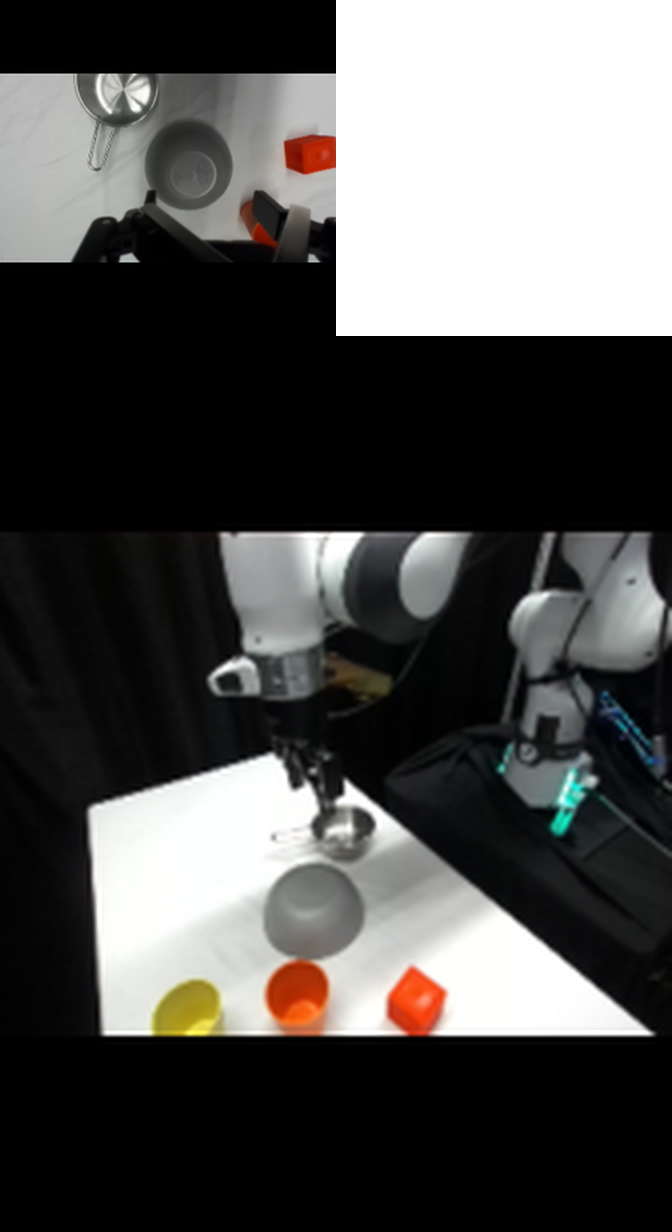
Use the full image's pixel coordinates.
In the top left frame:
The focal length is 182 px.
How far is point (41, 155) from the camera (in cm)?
36.5
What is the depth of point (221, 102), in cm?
35.1
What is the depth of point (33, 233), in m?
0.401
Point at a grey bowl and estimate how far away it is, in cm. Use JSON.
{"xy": [189, 165], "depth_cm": 31.6}
